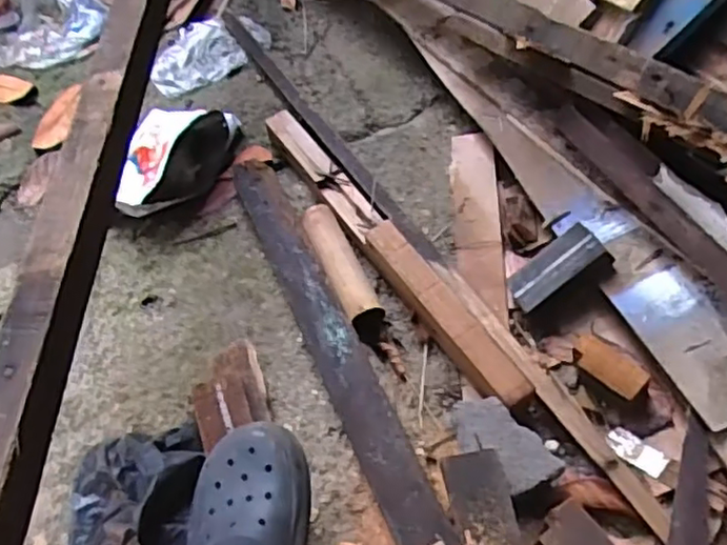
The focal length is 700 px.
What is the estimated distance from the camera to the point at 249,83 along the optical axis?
117.4cm

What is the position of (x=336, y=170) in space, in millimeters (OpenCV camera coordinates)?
(-39, -142, 982)

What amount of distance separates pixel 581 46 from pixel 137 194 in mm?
635

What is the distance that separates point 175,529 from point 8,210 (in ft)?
2.111

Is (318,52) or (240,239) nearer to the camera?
(240,239)

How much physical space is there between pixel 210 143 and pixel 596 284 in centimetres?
61.6

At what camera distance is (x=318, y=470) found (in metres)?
0.807

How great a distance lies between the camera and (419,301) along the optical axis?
852mm

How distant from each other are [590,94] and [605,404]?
1.194ft

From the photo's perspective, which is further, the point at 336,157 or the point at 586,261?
the point at 336,157

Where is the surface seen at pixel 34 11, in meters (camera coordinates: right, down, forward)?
(-0.620, -0.492, 1.303)

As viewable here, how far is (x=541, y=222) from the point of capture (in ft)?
3.001

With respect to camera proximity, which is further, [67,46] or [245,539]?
[67,46]

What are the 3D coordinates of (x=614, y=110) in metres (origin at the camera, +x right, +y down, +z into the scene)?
(0.290, -0.187, 0.817)

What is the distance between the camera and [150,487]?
0.681m

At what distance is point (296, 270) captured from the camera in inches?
35.32

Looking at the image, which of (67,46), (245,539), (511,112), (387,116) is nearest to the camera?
(245,539)

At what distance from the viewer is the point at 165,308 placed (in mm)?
939

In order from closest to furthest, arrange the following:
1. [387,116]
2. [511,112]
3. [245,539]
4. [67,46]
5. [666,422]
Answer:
[245,539], [666,422], [511,112], [387,116], [67,46]

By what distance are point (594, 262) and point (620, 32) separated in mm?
297

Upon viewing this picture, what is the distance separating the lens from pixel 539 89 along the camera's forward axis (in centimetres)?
97.7

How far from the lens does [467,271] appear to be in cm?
89.6

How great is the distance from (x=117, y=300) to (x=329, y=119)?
0.425m
